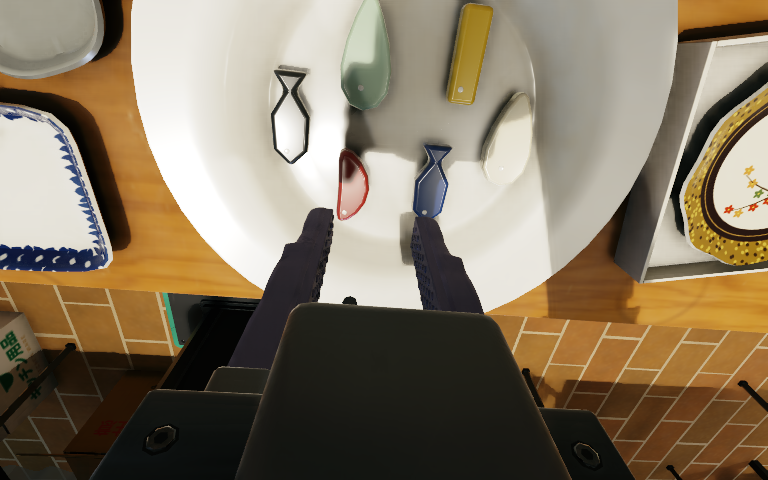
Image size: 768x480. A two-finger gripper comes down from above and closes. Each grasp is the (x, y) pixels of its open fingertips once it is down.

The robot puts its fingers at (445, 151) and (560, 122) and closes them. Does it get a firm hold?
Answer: No

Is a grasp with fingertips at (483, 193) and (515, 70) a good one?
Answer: Yes

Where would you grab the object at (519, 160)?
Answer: [[485, 194], [526, 68]]

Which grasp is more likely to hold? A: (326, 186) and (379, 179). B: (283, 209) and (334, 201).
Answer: A

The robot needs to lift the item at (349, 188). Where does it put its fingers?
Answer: [[321, 180], [386, 186]]

